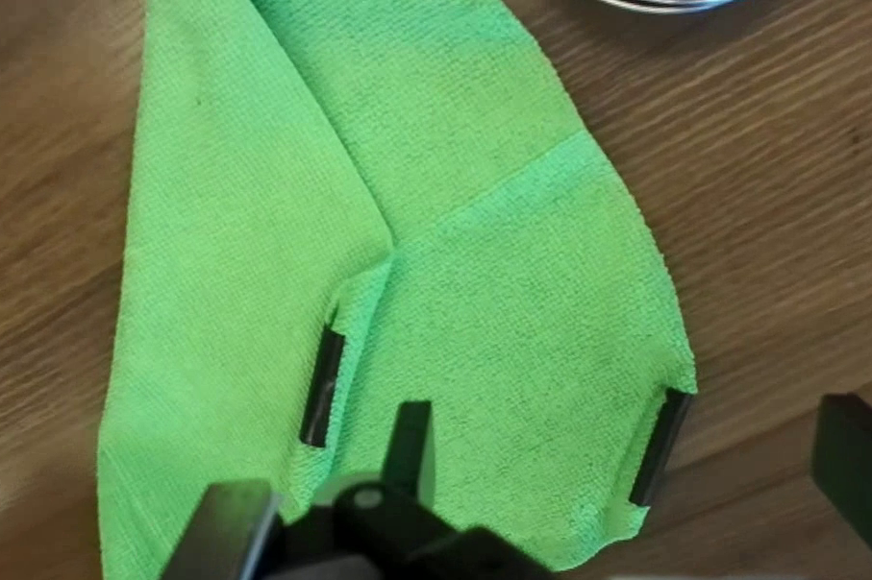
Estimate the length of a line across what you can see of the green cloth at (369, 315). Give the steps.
True span ≈ 21.5 cm
Endpoints: (120, 315), (679, 315)
Span in pixels = 679 − 120 = 559 px
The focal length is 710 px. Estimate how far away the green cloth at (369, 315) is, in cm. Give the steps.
Distance from the camera = focal length × true span / span in pixels = 710 × 21.5 / 559 = 27.3 cm
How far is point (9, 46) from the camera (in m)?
0.253
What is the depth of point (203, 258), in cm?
27.0
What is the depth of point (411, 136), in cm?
25.3
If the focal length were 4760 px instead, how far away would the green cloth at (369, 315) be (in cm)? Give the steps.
Distance from the camera = focal length × true span / span in pixels = 4760 × 21.5 / 559 = 183.1 cm
